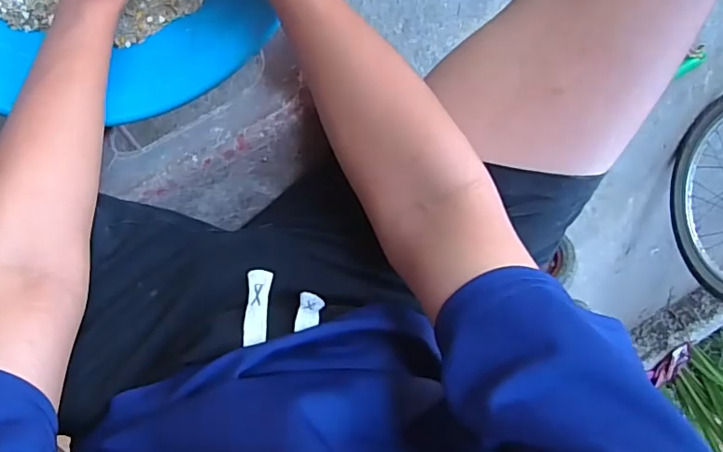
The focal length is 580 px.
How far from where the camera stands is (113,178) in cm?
46.8

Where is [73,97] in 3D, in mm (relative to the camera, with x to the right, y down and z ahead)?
(-187, -84, 334)

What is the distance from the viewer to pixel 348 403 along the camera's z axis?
31.3cm

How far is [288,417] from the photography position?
0.279m

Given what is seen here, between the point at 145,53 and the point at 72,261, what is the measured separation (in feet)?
1.001

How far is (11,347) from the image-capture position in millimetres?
239

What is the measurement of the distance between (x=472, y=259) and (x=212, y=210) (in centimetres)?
26.6

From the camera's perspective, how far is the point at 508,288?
0.280 m

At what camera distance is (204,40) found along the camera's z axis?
0.523m

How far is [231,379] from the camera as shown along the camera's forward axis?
32.6cm

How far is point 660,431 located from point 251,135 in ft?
1.171

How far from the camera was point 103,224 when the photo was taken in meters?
0.386

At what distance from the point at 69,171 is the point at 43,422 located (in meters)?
0.156

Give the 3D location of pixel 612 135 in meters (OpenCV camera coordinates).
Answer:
(0.183, -0.059, 0.380)

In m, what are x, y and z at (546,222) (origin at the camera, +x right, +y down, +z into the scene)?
(0.138, -0.001, 0.410)

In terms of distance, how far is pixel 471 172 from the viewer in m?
0.333
